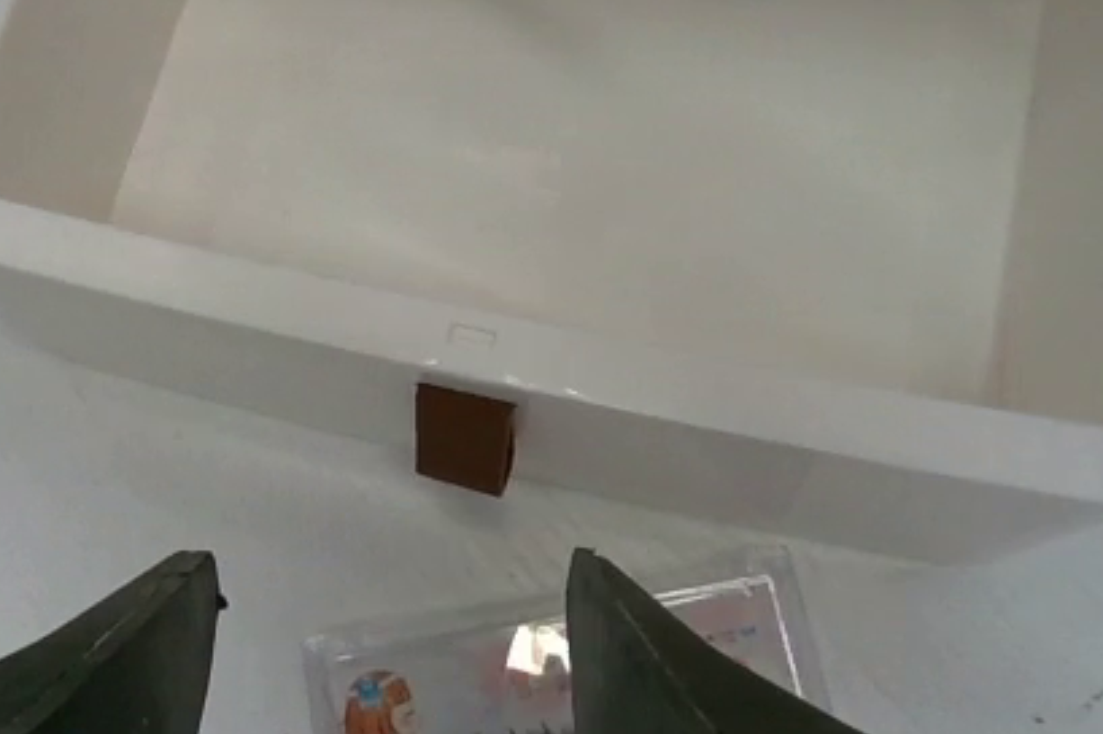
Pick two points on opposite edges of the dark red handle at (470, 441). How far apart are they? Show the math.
Physical span: about 2.1 cm
Opposite edges: (417, 429), (514, 451)
Span in pixels = sqrt((514 - 417)^2 + (451 - 429)^2) = 99 px
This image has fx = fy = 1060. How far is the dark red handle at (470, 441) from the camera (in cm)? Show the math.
Distance = focal length * physical span / span in pixels = 1060 * 2.1 / 99 = 22.5 cm
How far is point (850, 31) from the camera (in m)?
0.28
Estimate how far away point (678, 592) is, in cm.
25.6
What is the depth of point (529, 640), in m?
0.26
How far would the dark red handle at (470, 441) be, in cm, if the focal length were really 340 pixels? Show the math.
Distance = focal length * physical span / span in pixels = 340 * 2.1 / 99 = 7.2 cm
